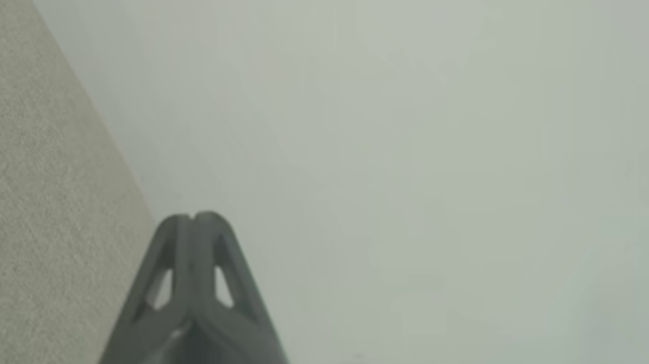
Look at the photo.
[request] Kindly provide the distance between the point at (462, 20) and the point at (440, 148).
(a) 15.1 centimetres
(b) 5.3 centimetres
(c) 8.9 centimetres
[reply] a
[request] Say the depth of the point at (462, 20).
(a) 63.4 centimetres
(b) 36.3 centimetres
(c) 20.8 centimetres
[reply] a
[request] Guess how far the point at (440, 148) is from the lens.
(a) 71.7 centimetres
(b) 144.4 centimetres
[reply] a
